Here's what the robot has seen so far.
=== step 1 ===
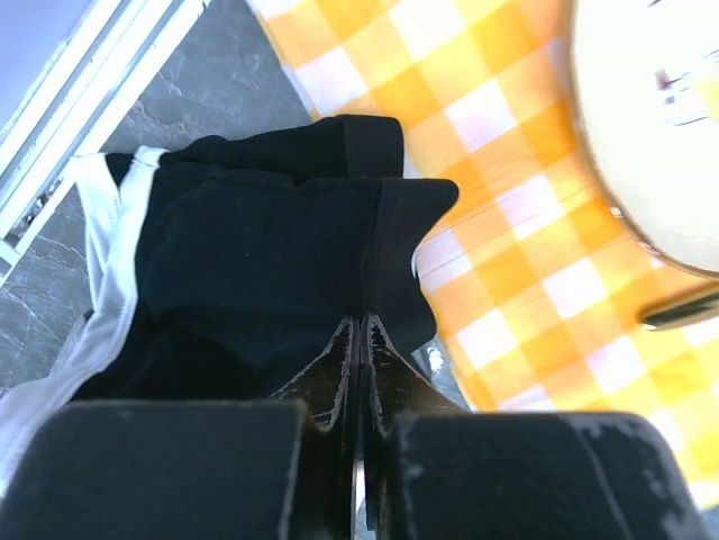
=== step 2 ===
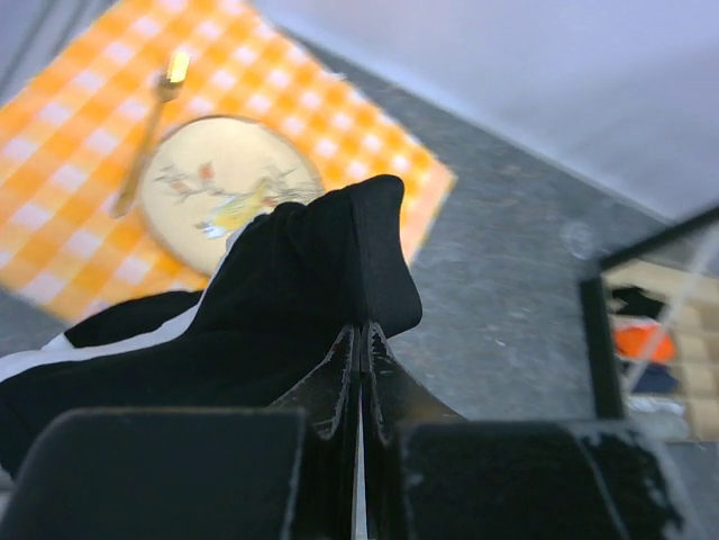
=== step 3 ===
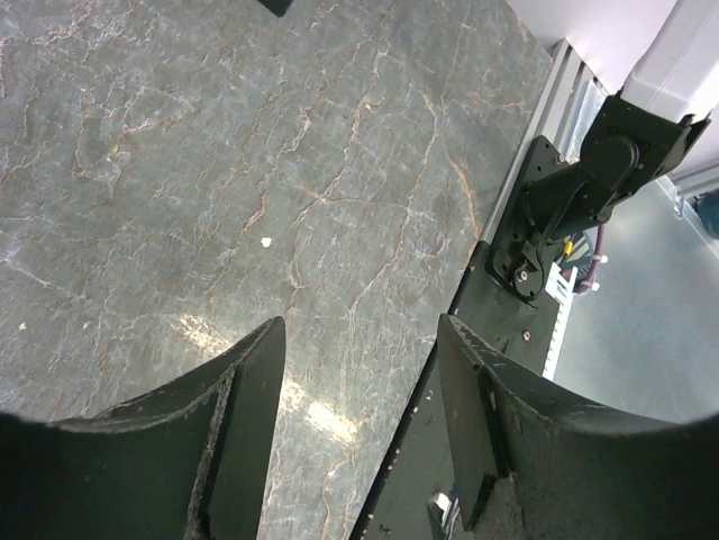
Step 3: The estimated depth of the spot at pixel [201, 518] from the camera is 74mm.
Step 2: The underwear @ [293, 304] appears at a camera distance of 193mm.
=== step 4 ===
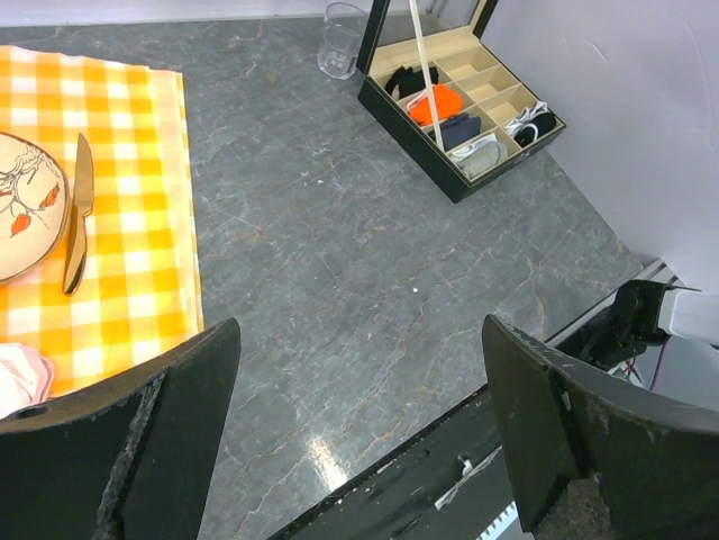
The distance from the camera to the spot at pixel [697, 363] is 720mm.
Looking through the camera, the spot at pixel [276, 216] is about 573mm away.
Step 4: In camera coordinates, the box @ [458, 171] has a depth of 668mm.
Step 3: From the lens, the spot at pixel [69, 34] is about 255mm away.
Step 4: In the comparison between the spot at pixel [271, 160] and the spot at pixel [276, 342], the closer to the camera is the spot at pixel [276, 342].
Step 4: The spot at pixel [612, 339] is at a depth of 582mm.
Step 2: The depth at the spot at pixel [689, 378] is 774mm.
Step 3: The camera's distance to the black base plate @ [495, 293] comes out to 395mm.
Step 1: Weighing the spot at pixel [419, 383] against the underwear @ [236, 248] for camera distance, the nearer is the spot at pixel [419, 383].
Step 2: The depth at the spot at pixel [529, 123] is 739mm.
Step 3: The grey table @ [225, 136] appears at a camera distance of 293mm.
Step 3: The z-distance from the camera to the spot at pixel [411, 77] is 408mm.
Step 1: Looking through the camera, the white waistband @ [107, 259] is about 221mm away.
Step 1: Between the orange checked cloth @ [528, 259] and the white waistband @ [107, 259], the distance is 214mm.
